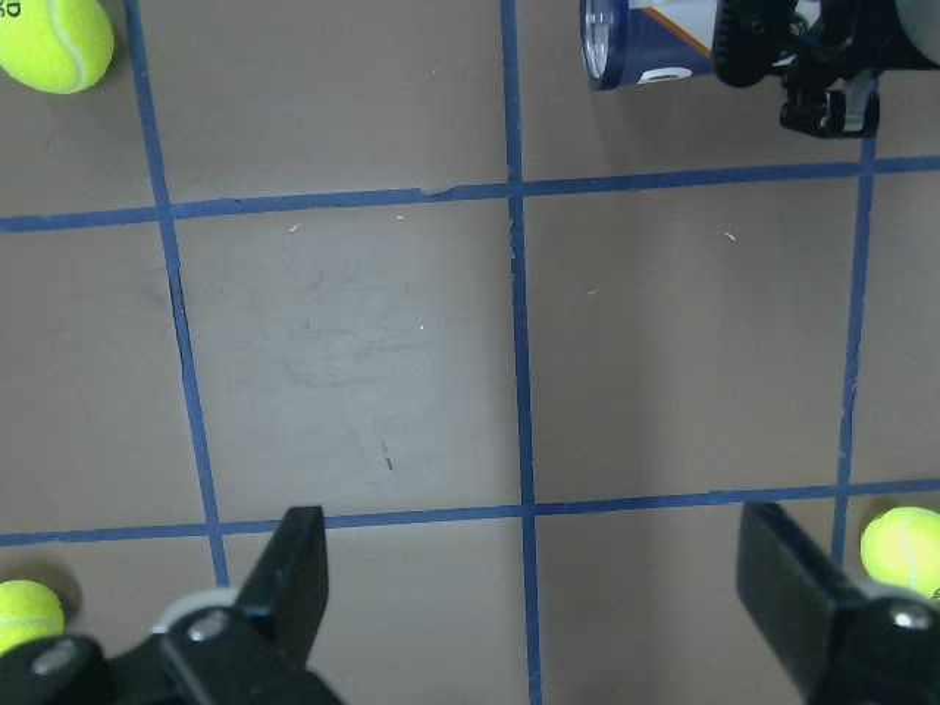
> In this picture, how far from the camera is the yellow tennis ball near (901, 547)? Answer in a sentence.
Seen from the camera, the yellow tennis ball near (901, 547) lies at a depth of 49.0 cm.
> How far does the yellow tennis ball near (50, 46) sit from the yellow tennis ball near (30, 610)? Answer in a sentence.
From the yellow tennis ball near (30, 610) to the yellow tennis ball near (50, 46) it is 39.7 cm.
